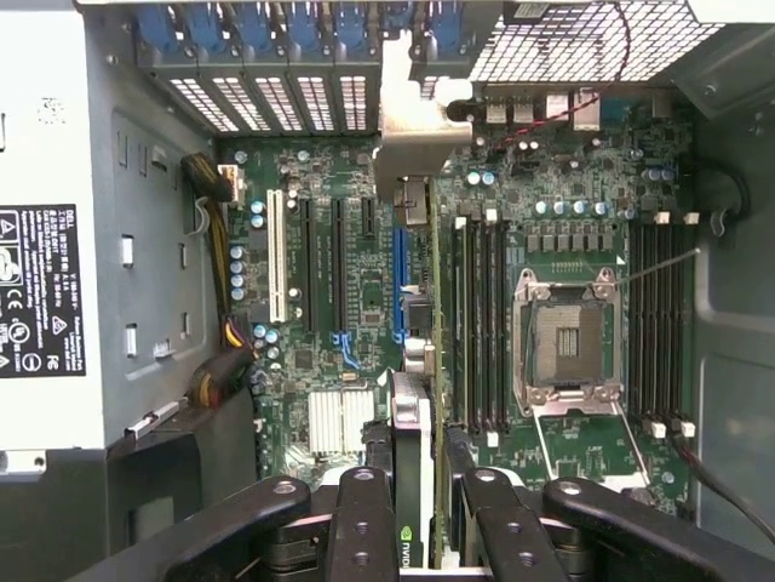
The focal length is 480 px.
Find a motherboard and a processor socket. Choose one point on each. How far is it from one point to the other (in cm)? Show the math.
Motherboard: pixel (547, 206), depth: about 32.5 cm
Processor socket: pixel (566, 332), depth: about 32.9 cm
Offset across the image: about 8.8 cm
Depth offset = 32.9 - 32.5 = 0.4 cm
Distance = sqrt(offset across the image^2 + depth offset^2) = sqrt(8.8^2 + 0.4^2) = 8.8 cm
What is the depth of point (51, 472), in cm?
17.8
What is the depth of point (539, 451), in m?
0.332
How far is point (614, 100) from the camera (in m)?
0.310
